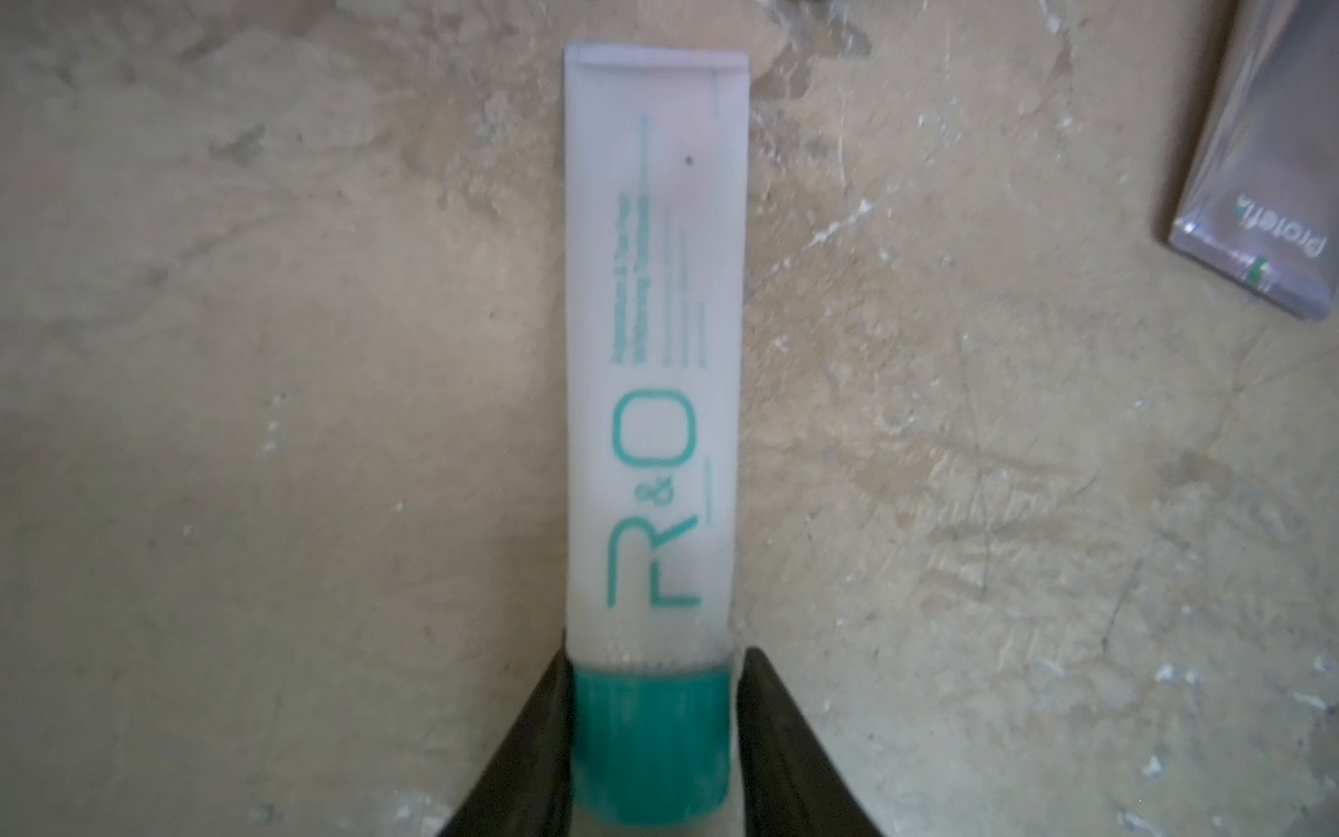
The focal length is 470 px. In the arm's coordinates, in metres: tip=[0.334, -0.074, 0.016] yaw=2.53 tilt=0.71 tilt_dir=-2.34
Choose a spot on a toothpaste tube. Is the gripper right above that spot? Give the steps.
Toothpaste tube: at (651, 349)
Spot straight below the gripper: (665, 675)
Offset right in the image ≈ -0.005 m
Offset up in the image ≈ 0.059 m
Image right, in the arm's axes = (cos(yaw), sin(yaw)) = (cos(2.53), sin(2.53)) = (-0.819, 0.574)
Image up, in the arm's axes = (-sin(yaw), cos(yaw)) = (-0.574, -0.819)
Move = offset right · image right + offset up · image up = -0.005 · (-0.819, 0.574) + 0.059 · (-0.574, -0.819) = (-0.030, -0.051) m
New position = tip + move = (0.334, -0.074) + (-0.030, -0.051) = (0.304, -0.125) m
Length of the move = √((-0.030)² + (-0.051)²) = 0.059 m
Lined up (within 0.02 m)? 0.059 ≥ 0.02, so no
